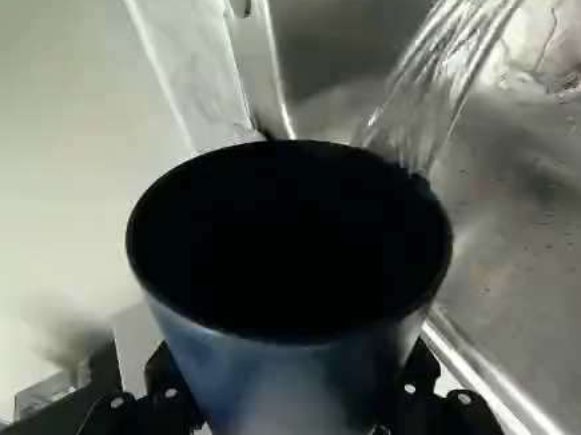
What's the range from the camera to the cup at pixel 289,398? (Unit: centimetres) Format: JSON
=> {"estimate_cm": 6.9}
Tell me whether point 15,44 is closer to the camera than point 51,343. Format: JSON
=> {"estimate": true}
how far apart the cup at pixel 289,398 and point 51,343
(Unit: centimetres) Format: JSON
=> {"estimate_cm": 70.3}
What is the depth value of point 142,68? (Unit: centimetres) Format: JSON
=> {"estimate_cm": 40.8}
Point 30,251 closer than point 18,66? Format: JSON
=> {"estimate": false}
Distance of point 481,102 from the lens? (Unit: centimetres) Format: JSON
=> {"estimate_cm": 34.6}
